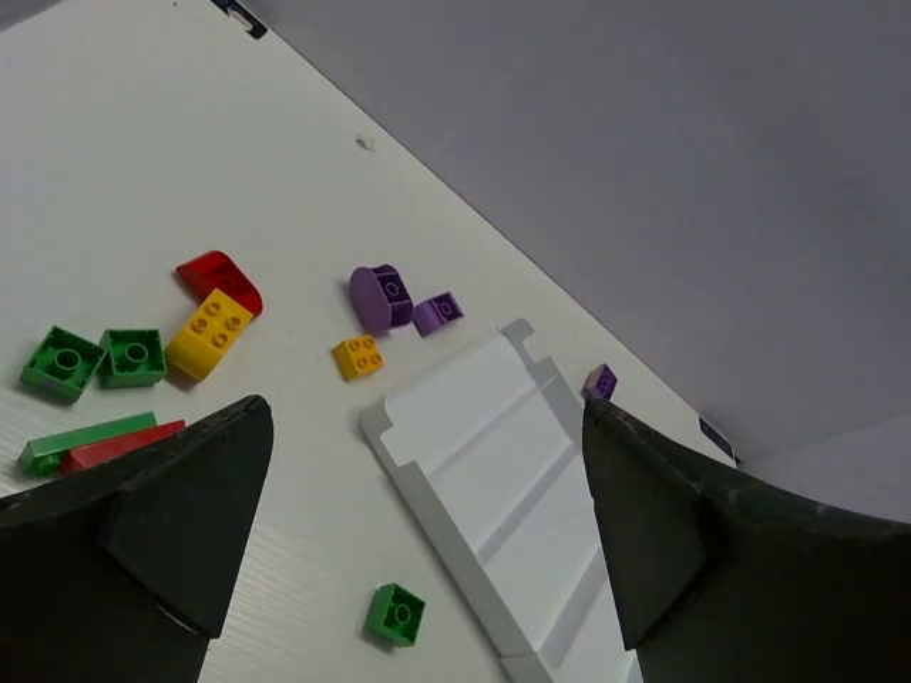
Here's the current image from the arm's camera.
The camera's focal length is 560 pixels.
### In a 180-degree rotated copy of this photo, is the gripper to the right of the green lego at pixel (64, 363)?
No

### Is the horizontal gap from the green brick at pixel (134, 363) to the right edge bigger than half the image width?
Yes

